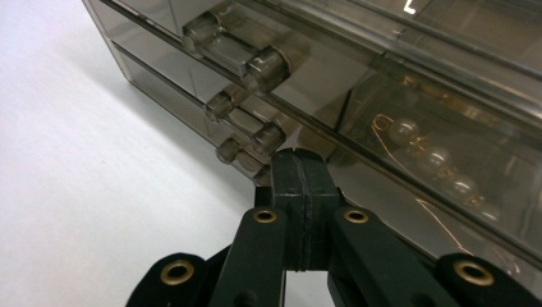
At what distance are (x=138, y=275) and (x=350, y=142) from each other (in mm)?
115

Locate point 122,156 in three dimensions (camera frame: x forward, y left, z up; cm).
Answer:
(16.4, 8.8, -0.2)

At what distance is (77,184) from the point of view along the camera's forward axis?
0.508ft

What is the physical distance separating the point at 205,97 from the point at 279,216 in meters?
0.082

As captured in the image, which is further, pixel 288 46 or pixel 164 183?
pixel 164 183

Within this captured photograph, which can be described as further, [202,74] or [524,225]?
[202,74]

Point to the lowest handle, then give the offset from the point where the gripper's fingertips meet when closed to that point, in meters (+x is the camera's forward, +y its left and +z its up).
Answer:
(246,156), offset (0.030, 0.021, 0.005)

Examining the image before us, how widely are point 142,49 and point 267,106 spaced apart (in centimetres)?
8.4

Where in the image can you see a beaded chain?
[435,160]

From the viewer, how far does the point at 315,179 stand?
0.271 feet

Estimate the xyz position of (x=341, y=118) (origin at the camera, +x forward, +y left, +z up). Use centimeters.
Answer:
(8.1, -2.1, 1.0)

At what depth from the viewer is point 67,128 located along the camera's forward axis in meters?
0.175

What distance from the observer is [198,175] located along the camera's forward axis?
0.518ft

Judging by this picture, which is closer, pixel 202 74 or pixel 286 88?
pixel 286 88

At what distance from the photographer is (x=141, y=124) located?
0.177 meters

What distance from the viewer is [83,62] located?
0.679 ft

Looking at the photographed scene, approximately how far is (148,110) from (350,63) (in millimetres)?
154

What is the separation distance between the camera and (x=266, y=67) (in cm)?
7.5

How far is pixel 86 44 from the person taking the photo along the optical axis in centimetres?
21.8
